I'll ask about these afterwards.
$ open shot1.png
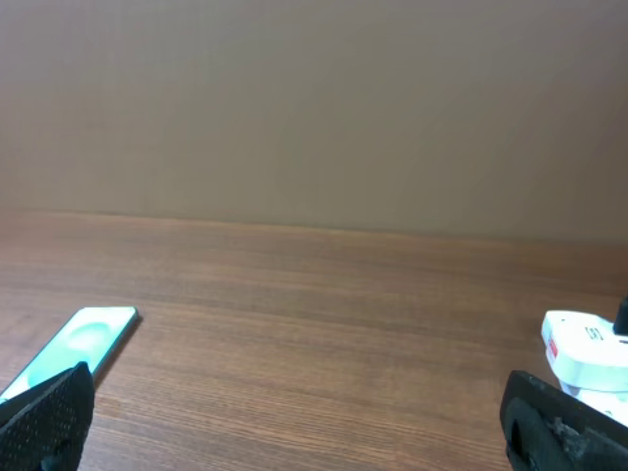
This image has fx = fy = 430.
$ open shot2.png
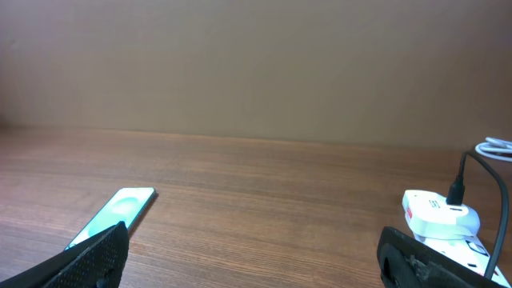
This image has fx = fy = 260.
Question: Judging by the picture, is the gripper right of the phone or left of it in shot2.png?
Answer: Right

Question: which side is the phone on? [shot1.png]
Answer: Left

